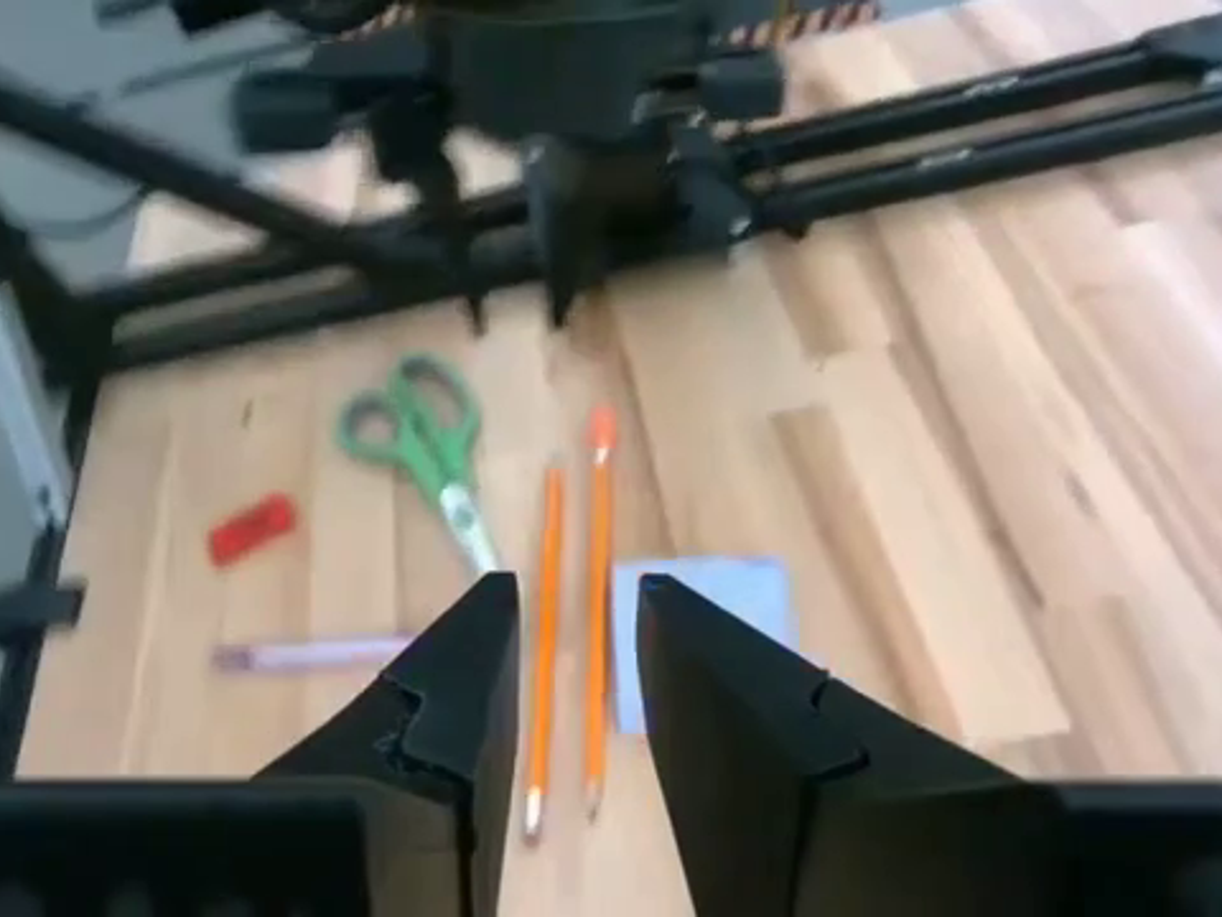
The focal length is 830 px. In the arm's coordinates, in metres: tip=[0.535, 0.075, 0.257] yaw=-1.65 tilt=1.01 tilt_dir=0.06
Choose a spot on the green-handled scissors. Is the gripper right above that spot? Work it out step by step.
Green-handled scissors: at (426, 447)
Where the gripper would land: (677, 908)
Offset right in the image ≈ -0.111 m
Offset up in the image ≈ 0.230 m
Image right, in the arm's axes = (cos(yaw), sin(yaw)) = (cos(-1.65), sin(-1.65)) = (-0.079, -0.997)
Image up, in the arm's axes = (-sin(yaw), cos(yaw)) = (0.997, -0.079)
Move = offset right * image right + offset up * image up = -0.111 * (-0.079, -0.997) + 0.230 * (0.997, -0.079) = (0.238, 0.092) m
Target = tip + move = (0.535, 0.075) + (0.238, 0.092) = (0.773, 0.167) m
Distance to move = sqrt(0.238^2 + 0.092^2) = 0.255 m
Lined up (within 0.02 m)? 0.255 >= 0.02, so no
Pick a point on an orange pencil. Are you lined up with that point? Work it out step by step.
Orange pencil: at (556, 475)
Where the gripper would land: (677, 908)
Offset right in the image ≈ -0.039 m
Offset up in the image ≈ 0.204 m
Image right, in the arm's axes = (cos(yaw), sin(yaw)) = (cos(-1.65), sin(-1.65)) = (-0.079, -0.997)
Image up, in the arm's axes = (-sin(yaw), cos(yaw)) = (0.997, -0.079)
Move = offset right * image right + offset up * image up = -0.039 * (-0.079, -0.997) + 0.204 * (0.997, -0.079) = (0.206, 0.023) m
Target = tip + move = (0.535, 0.075) + (0.206, 0.023) = (0.741, 0.098) m
Distance to move = sqrt(0.206^2 + 0.023^2) = 0.207 m
Lined up (within 0.02 m)? 0.207 >= 0.02, so no
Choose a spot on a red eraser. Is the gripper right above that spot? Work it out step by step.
Red eraser: at (263, 520)
Where the gripper would land: (677, 908)
Offset right in the image ≈ -0.201 m
Offset up in the image ≈ 0.193 m
Image right, in the arm's axes = (cos(yaw), sin(yaw)) = (cos(-1.65), sin(-1.65)) = (-0.079, -0.997)
Image up, in the arm's axes = (-sin(yaw), cos(yaw)) = (0.997, -0.079)
Move = offset right * image right + offset up * image up = -0.201 * (-0.079, -0.997) + 0.193 * (0.997, -0.079) = (0.208, 0.185) m
Target = tip + move = (0.535, 0.075) + (0.208, 0.185) = (0.743, 0.260) m
Distance to move = sqrt(0.208^2 + 0.185^2) = 0.278 m
Lined up (within 0.02 m)? 0.278 >= 0.02, so no
